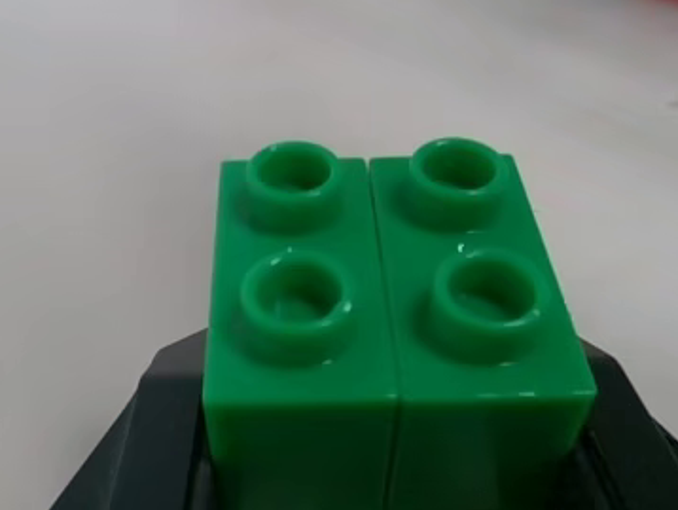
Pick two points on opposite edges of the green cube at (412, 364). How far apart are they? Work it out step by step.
Actual size ~ 3.4 cm
Edges: (204, 368), (587, 362)
Size in pixels = sqrt((587 - 204)**2 + (368 - 362)**2) = 383 px
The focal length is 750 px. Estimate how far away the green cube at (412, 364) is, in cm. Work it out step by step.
Depth = focal length * actual size / size in pixels = 750 * 3.4 / 383 = 6.7 cm
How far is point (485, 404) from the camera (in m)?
0.064
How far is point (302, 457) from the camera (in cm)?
6.9
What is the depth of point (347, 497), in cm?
7.4
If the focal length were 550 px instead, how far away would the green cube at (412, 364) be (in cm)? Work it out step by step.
Depth = focal length * actual size / size in pixels = 550 * 3.4 / 383 = 4.9 cm
